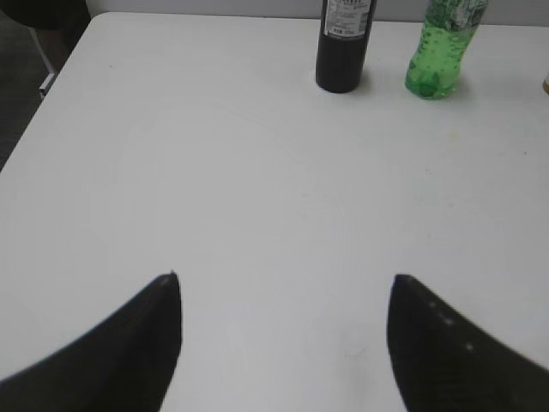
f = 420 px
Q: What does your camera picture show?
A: It shows a mostly empty white table with a dark bottle and a green bottle near its far edge, and two black gripper fingers in the foreground.
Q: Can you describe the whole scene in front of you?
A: A white tabletop fills most of the view, and its middle is clear. A dark bottle with a pale label and a green bottle stand toward the far edge, with a small part of another object at the right edge of the view. Two black gripper fingers reach in from the bottom.
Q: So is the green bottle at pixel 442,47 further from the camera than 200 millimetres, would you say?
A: Yes
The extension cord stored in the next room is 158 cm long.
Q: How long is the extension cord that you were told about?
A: 158 cm
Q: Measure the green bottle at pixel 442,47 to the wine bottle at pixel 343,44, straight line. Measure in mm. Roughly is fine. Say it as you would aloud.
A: One hundred eleven millimetres
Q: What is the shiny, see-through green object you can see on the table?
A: It is a green bottle.
